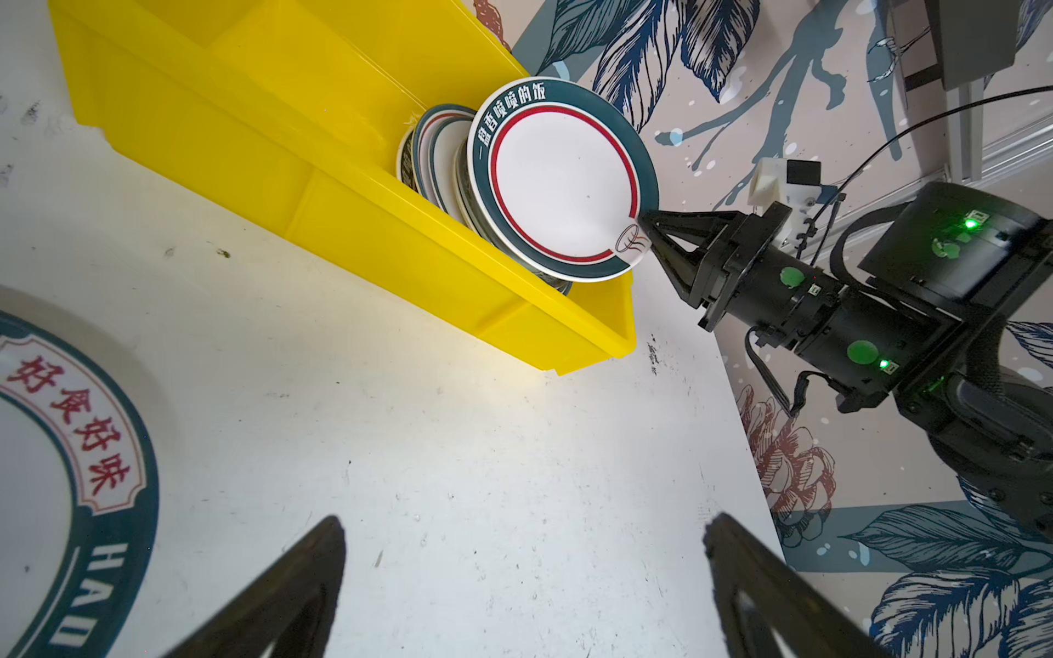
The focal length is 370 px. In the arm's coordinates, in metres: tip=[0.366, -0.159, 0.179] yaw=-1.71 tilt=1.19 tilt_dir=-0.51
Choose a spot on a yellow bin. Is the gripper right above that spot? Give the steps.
Yellow bin: pixel (261, 99)
Going straight down, the gripper lands at: (313, 560)
Offset right in the image ≈ -0.097 m
Offset up in the image ≈ 0.162 m
Image right, in the arm's axes = (cos(yaw), sin(yaw)) = (cos(-1.71), sin(-1.71)) = (-0.139, -0.990)
Image up, in the arm's axes = (-sin(yaw), cos(yaw)) = (0.990, -0.139)
Move = offset right × image right + offset up × image up = -0.097 × (-0.139, -0.990) + 0.162 × (0.990, -0.139) = (0.174, 0.074) m
Goal = tip + move = (0.366, -0.159) + (0.174, 0.074) = (0.540, -0.085) m
Length of the move = √(0.174² + 0.074²) = 0.189 m
Lined up (within 0.02 m)? 0.189 ≥ 0.02, so no
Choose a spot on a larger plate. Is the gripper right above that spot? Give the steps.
Larger plate: pixel (561, 170)
Going straight down, the gripper lands at: (313, 560)
Offset right in the image ≈ 0.100 m
Offset up in the image ≈ 0.285 m
Image right, in the arm's axes = (cos(yaw), sin(yaw)) = (cos(-1.71), sin(-1.71)) = (-0.139, -0.990)
Image up, in the arm's axes = (-sin(yaw), cos(yaw)) = (0.990, -0.139)
Move = offset right × image right + offset up × image up = 0.100 × (-0.139, -0.990) + 0.285 × (0.990, -0.139) = (0.268, -0.139) m
Goal = tip + move = (0.366, -0.159) + (0.268, -0.139) = (0.634, -0.298) m
Length of the move = √(0.268² + (-0.139)²) = 0.302 m
Lined up (within 0.02 m)? 0.302 ≥ 0.02, so no
